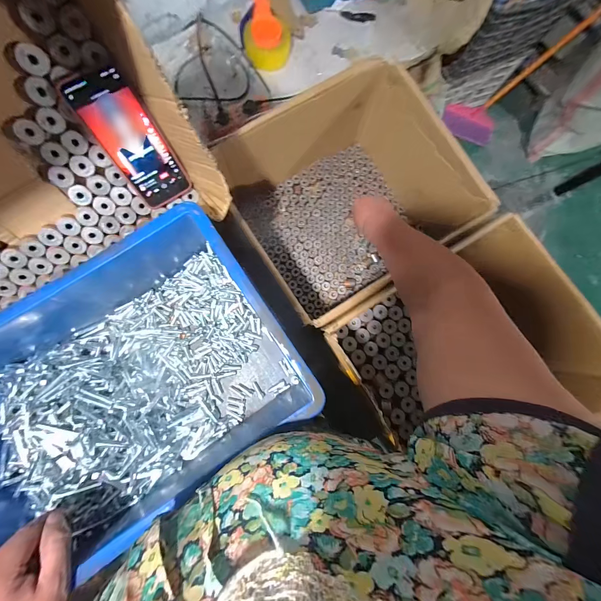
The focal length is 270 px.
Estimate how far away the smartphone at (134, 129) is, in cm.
37.6
